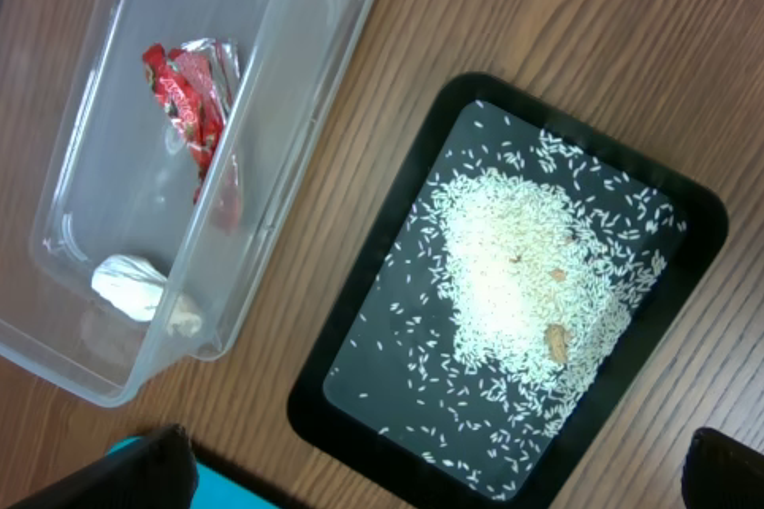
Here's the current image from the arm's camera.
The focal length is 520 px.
From the fingertips, the distance to the white tissue comes to 36.0 centimetres.
